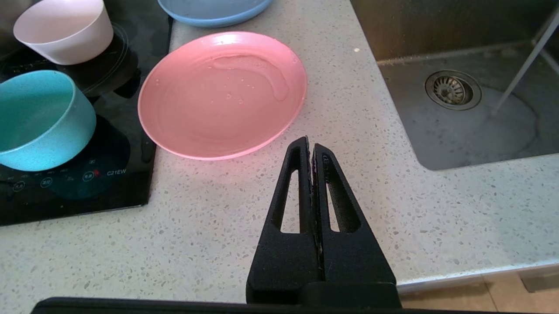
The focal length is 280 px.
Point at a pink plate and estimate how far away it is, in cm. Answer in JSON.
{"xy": [224, 92], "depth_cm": 37.2}
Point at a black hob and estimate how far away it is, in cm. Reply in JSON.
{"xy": [101, 181], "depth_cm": 31.4}
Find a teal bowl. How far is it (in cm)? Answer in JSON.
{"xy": [47, 112], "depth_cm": 36.4}
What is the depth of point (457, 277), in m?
0.240
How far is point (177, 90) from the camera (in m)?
0.373
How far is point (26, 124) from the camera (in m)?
0.352
